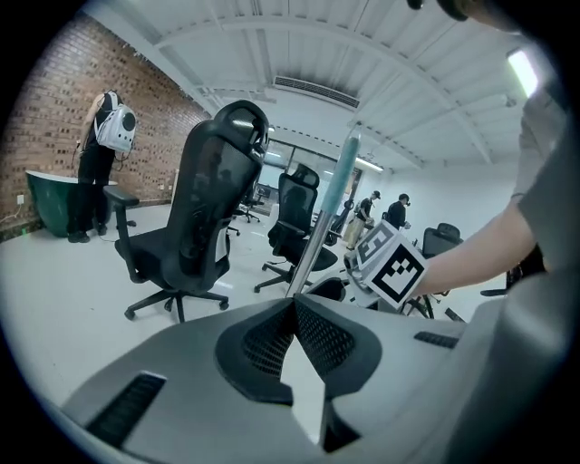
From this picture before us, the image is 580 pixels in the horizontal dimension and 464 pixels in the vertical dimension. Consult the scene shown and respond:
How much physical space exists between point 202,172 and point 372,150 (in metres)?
4.474

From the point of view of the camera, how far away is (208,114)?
2.594m

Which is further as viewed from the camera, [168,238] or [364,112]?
[364,112]

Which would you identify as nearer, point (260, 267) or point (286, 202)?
point (286, 202)

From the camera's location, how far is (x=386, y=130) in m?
2.208

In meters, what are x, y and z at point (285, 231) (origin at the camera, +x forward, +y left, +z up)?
(0.968, 0.051, -0.014)

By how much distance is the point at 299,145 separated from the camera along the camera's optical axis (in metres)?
4.097

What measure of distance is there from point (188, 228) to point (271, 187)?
14.039 ft

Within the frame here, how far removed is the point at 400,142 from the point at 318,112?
2008mm

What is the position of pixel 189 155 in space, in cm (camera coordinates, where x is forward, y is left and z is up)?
(28.7, 27.1, 19.6)

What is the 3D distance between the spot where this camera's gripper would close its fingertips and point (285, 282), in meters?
1.387

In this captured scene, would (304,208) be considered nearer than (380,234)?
No

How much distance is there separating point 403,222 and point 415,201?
1.396 metres

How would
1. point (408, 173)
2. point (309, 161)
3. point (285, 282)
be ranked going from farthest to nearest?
1. point (309, 161)
2. point (408, 173)
3. point (285, 282)

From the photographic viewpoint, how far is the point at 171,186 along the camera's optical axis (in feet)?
8.058

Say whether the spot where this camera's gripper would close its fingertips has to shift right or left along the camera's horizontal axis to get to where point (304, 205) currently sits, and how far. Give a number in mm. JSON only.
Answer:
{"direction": "right", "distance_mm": 117}

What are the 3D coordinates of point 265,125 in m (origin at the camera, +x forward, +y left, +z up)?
(0.476, 0.107, 0.425)

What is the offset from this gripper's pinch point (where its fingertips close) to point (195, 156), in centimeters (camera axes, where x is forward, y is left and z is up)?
(18.7, 26.8, 25.0)

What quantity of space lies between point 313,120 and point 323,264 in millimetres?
3484

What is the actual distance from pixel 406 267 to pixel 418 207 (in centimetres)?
405.7

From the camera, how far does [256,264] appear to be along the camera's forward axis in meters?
1.568

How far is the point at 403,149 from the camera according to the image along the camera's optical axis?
2.512 metres

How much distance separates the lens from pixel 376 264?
0.131 metres

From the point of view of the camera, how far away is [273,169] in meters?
4.399

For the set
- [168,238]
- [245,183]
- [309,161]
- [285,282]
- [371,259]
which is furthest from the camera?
[309,161]

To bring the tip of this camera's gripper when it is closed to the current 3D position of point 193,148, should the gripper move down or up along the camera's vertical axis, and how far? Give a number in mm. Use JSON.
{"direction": "up", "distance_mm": 266}

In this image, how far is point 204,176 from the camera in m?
0.375
